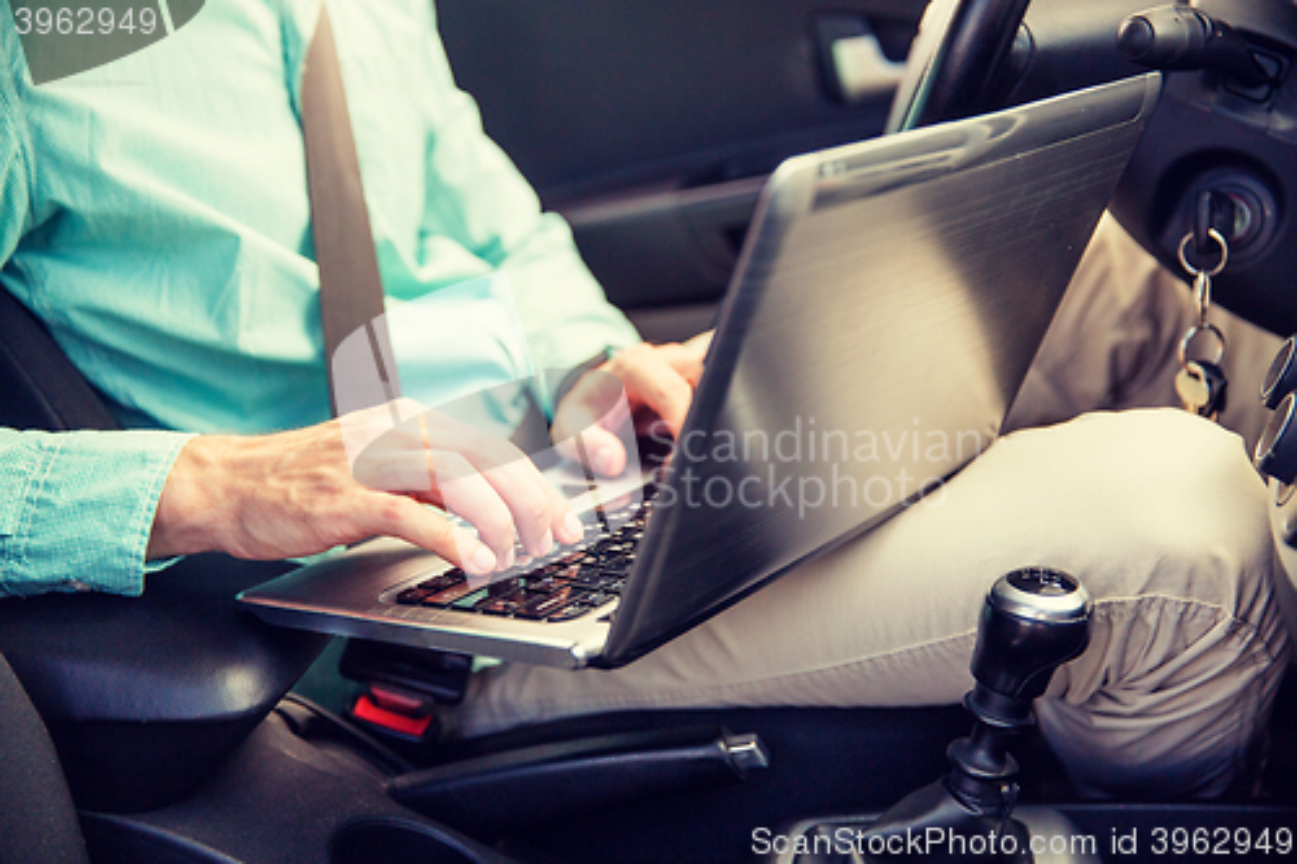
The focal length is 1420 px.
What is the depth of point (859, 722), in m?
0.734
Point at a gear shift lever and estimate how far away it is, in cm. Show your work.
Location: (999, 714)
Edges: (940, 857), (1057, 572)
Apparent size = √((1057 − 940)² + (857 − 572)²) = 308 px
Actual size ≈ 13.0 cm
Distance from the camera = focal length × actual size / apparent size = 1420 × 13.0 / 308 = 59.9 cm
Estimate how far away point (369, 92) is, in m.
0.977
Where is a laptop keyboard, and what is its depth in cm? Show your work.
Location: (548, 574)
Edges: (398, 603), (642, 538)
Apparent size = √((642 − 398)² + (603 − 538)²) = 253 px
Actual size ≈ 12.2 cm
Distance from the camera = focal length × actual size / apparent size = 1420 × 12.2 / 253 = 68.5 cm
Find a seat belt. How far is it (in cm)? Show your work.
Location: (343, 315)
Edges: (322, 3), (405, 740)
Apparent size = √((405 − 322)² + (740 − 3)²) = 742 px
Actual size ≈ 46.2 cm
Distance from the camera = focal length × actual size / apparent size = 1420 × 46.2 / 742 = 88.4 cm
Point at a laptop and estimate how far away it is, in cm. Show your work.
Location: (792, 395)
Edges: (411, 644), (1158, 84)
Apparent size = √((1158 − 411)² + (644 − 84)²) = 934 px
Actual size ≈ 39.2 cm
Distance from the camera = focal length × actual size / apparent size = 1420 × 39.2 / 934 = 59.6 cm
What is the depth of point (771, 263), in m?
0.490
